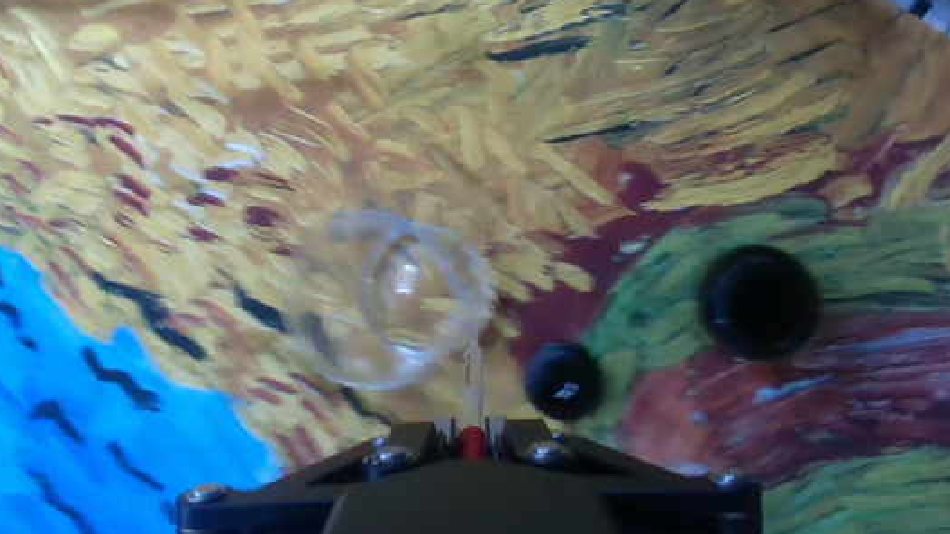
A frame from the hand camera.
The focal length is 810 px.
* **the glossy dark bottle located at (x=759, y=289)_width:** 5.1 centimeters.
